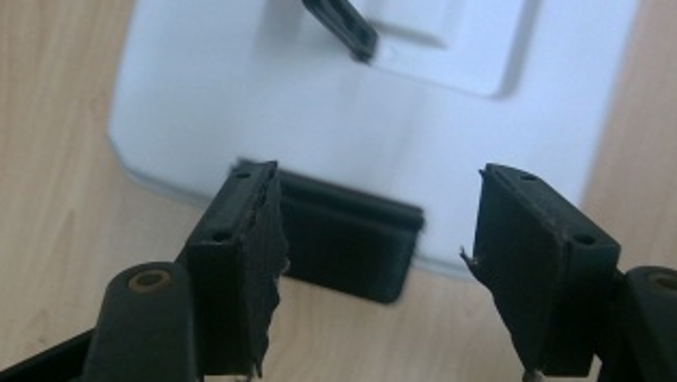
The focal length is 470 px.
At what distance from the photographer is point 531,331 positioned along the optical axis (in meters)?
0.082

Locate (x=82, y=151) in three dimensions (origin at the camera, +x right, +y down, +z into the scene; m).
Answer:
(-0.176, -0.027, 0.319)

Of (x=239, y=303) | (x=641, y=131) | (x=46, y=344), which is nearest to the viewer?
(x=239, y=303)

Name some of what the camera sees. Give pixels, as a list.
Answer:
- black latch [349, 239]

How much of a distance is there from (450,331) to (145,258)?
21.2 cm

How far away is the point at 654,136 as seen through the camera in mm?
302

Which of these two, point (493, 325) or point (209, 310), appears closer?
point (209, 310)

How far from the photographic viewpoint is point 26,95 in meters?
0.319

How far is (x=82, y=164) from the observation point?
319 millimetres

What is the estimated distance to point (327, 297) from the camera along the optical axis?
1.031ft

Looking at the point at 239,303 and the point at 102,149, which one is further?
the point at 102,149

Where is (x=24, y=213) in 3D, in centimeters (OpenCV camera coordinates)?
(-21.8, 1.6, 32.2)

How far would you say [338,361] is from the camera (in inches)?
12.42

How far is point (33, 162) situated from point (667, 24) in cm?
43.4

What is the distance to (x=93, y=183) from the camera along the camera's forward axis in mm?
319

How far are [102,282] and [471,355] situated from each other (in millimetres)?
256

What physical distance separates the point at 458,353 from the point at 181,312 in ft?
0.929

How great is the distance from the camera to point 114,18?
315 millimetres
